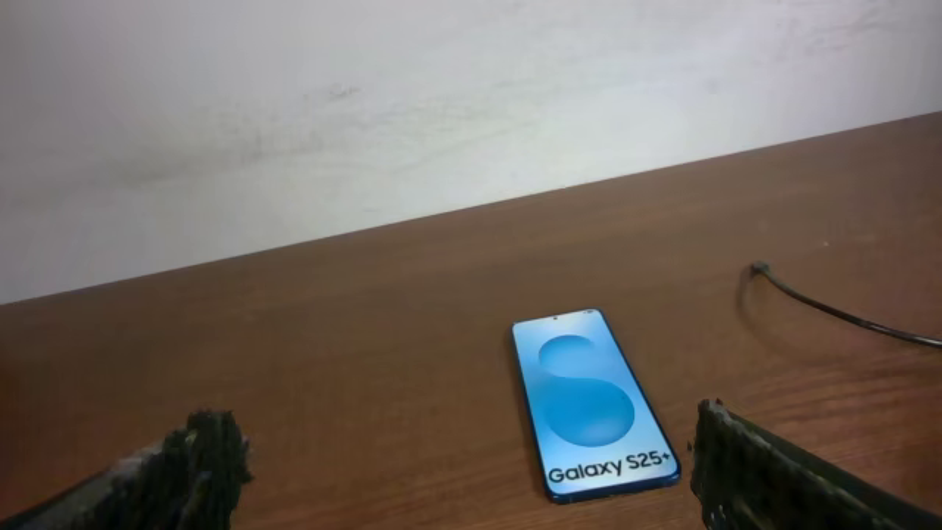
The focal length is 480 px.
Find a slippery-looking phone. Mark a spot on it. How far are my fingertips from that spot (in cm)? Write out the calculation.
Where the fingertips would meet: pixel (468, 435), depth ≈ 9.5 cm
Slippery-looking phone: pixel (607, 454), depth ≈ 27.7 cm
Forward = object depth - fingertip depth = 27.7 - 9.5 = 18.2 cm
Right of the fingertips ≈ 7.9 cm
Down from the fingertips ≈ 7.6 cm
Total distance = √(forward² + right² + down²) = √(18.2² + 7.9² + 7.6²) = 21.2 cm
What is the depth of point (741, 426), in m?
0.083
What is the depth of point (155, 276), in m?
0.608
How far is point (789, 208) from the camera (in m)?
0.504
